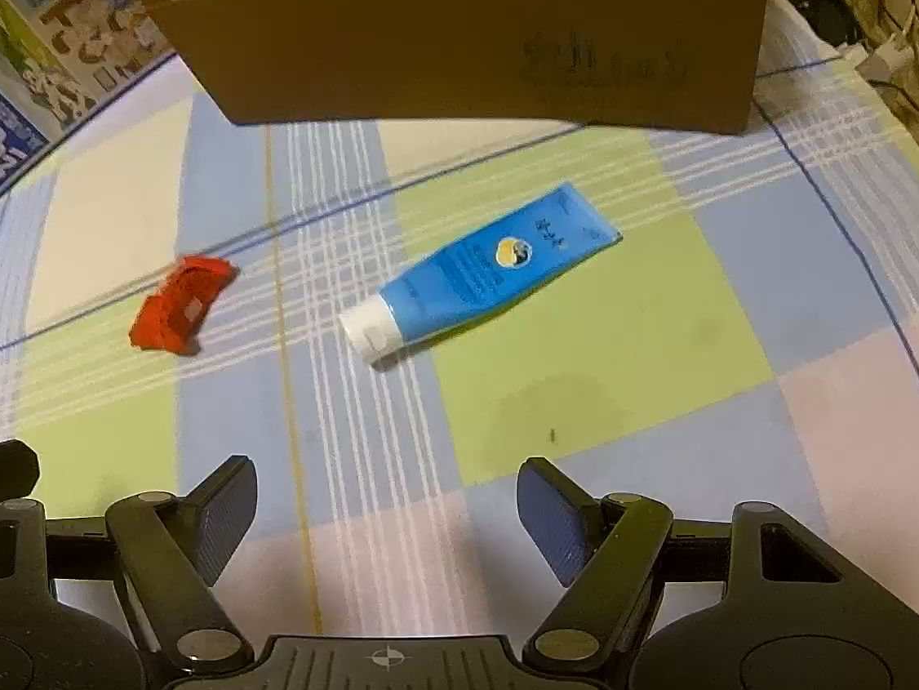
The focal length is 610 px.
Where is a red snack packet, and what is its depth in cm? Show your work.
Location: (183, 302)
Edges: (157, 350), (207, 256)
Size in the image = sqrt((207 - 157)**2 + (350 - 256)**2) = 106 px
Real size ~ 6.4 cm
Distance = focal length * real size / size in the image = 610 * 6.4 / 106 = 36.8 cm
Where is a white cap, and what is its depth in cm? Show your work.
Location: (371, 328)
Edges: (359, 303), (385, 356)
Size in the image = sqrt((385 - 359)**2 + (356 - 303)**2) = 59 px
Real size ~ 2.7 cm
Distance = focal length * real size / size in the image = 610 * 2.7 / 59 = 27.9 cm
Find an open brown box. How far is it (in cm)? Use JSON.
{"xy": [470, 34], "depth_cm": 28.6}
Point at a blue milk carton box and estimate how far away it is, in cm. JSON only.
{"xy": [6, 52], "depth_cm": 40.1}
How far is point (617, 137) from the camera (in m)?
0.316
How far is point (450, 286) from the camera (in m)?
0.290
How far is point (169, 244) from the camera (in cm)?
38.8
